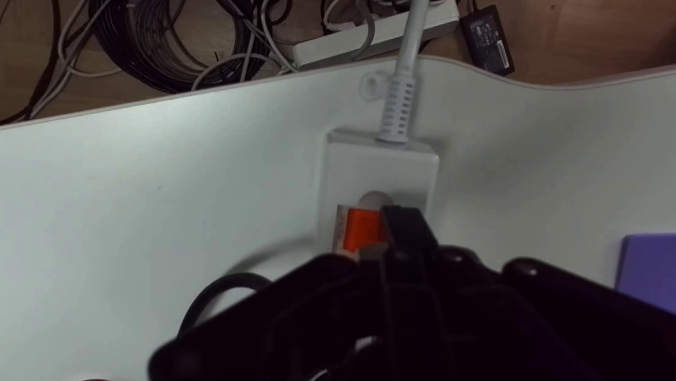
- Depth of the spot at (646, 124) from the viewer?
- Approximately 9.1 inches
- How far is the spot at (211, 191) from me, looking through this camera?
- Approximately 9.2 inches
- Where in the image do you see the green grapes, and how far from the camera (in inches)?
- I can't find the green grapes in this picture.
